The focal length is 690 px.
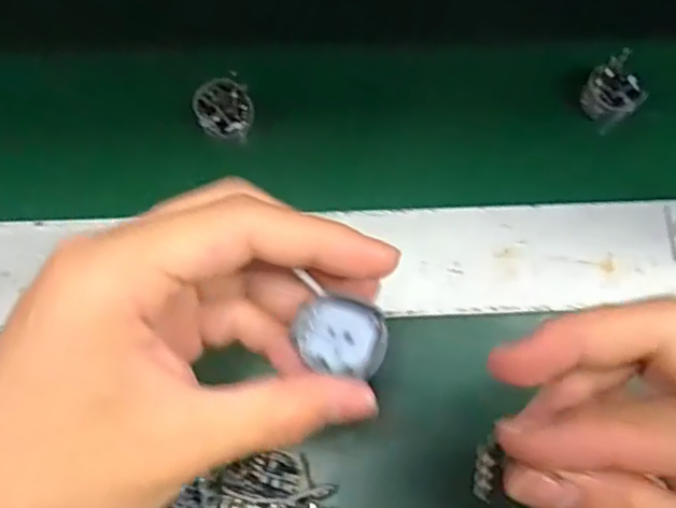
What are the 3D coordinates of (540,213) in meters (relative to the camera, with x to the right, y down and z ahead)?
(0.092, -0.018, 0.312)

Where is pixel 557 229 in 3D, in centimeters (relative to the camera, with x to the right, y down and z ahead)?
(9.9, -1.1, 31.0)

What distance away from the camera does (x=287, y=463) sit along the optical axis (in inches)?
11.01

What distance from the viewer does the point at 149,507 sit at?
0.594ft

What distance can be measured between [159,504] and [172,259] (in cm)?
6.6

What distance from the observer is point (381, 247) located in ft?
0.62

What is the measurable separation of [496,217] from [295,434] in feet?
0.53

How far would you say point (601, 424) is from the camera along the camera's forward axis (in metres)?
0.16

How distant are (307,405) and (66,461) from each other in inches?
2.48

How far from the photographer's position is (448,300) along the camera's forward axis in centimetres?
30.3

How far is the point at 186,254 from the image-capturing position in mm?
173

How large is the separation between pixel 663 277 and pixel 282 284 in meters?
0.19

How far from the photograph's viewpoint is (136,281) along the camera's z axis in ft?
0.55

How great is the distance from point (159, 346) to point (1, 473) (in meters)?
0.05

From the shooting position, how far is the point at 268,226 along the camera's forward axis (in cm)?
17.9

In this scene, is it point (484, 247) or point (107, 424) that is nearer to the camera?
point (107, 424)

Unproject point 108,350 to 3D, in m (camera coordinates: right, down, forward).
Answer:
(-0.056, 0.023, 0.166)

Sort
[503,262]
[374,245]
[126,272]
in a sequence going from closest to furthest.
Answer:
[126,272], [374,245], [503,262]

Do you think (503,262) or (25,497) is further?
(503,262)

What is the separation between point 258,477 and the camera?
27.4 centimetres

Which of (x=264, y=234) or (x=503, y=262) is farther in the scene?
(x=503, y=262)

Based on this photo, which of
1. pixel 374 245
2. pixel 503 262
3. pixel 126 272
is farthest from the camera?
pixel 503 262

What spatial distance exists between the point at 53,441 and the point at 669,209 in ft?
0.90
